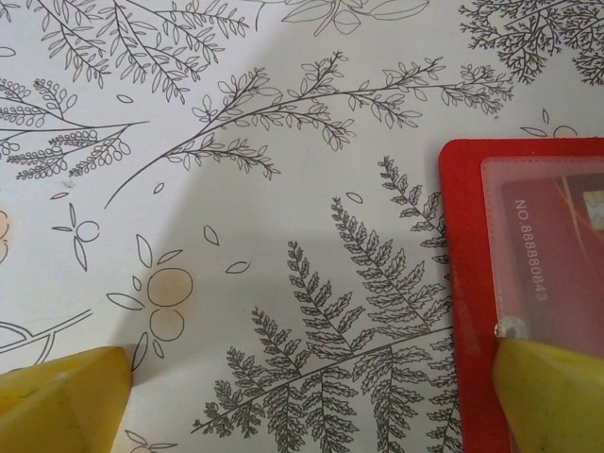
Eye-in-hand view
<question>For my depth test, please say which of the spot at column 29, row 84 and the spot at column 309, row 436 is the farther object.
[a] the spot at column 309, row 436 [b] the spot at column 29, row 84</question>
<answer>b</answer>
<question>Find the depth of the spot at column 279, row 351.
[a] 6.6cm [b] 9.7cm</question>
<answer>b</answer>
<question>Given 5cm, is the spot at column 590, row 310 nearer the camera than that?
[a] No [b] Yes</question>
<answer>a</answer>
